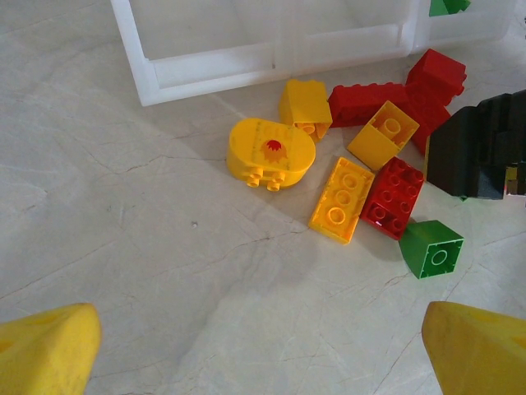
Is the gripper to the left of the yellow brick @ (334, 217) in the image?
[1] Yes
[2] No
[1]

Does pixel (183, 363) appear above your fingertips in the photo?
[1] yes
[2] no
[2]

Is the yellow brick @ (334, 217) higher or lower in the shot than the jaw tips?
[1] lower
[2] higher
[2]

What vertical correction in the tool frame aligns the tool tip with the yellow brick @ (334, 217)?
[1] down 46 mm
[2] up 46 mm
[1]

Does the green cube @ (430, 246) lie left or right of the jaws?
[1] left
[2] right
[2]

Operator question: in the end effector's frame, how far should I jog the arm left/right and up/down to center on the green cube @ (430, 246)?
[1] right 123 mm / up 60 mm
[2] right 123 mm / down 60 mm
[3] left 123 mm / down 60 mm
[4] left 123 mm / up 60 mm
[2]

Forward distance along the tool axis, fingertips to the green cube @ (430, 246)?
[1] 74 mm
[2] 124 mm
[2]

